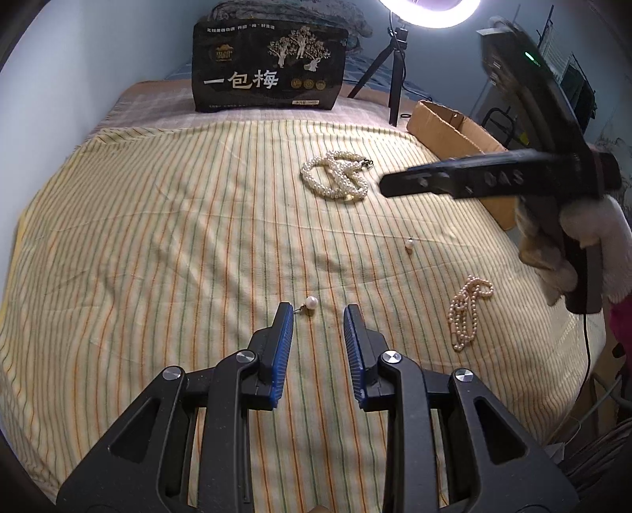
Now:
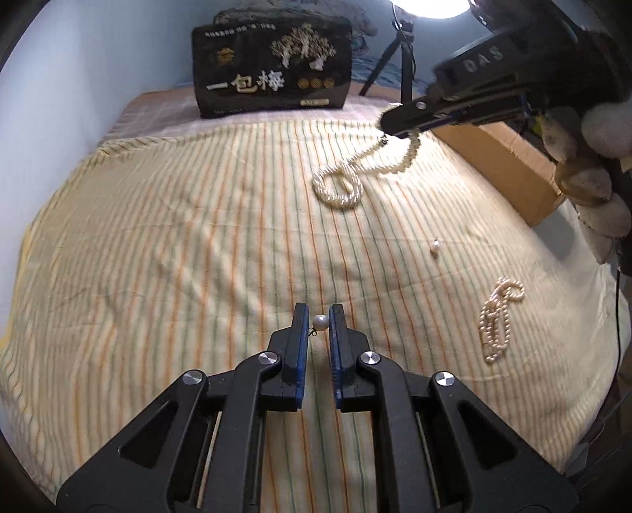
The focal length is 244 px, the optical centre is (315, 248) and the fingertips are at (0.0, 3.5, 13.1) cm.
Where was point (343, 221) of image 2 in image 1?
[327, 217]
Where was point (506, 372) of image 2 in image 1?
[473, 360]
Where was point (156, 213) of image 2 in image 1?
[154, 201]
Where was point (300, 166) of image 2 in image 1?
[289, 164]
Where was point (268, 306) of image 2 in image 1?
[258, 289]
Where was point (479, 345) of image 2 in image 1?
[447, 334]
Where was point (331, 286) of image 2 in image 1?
[314, 274]
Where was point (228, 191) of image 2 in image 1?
[222, 184]
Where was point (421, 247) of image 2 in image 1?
[396, 244]
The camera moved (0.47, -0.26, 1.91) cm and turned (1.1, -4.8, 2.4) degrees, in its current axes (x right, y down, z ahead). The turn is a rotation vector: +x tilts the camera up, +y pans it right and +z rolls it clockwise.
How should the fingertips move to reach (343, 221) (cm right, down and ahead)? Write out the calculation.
Match in image 1: (327, 217)
Lens distortion: small
Without the rotation = (327, 217) rotated by (-1.1, 4.8, -2.4) degrees = (346, 221)
Shift in x = 346 - 343 = 3 px, too small to triangulate
Depth: about 18.8 cm
Right of the camera = (x - centre x) * depth / focal length = (343 - 315) * 18.8 / 244 = 2.2 cm
Down from the camera = (y - centre y) * depth / focal length = (221 - 248) * 18.8 / 244 = -2.1 cm
From the fingertips = (right, down, depth) - fingertips = (2.2, -2.1, 18.8) - (0.0, 3.5, 13.1) = (2.2, -5.6, 5.7) cm
Would closing now pinch that exact spot? no
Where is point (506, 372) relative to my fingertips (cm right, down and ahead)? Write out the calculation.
Match in image 1: (473, 360)
Lens distortion: too large to triangulate
Depth: about 11.9 cm
Right of the camera: about 13.9 cm
Down from the camera: about 9.1 cm
From the fingertips = (right, down, depth) - fingertips = (13.9, 9.1, 11.9) - (0.0, 3.5, 13.1) = (13.9, 5.6, -1.2) cm
Would closing now pinch that exact spot? no
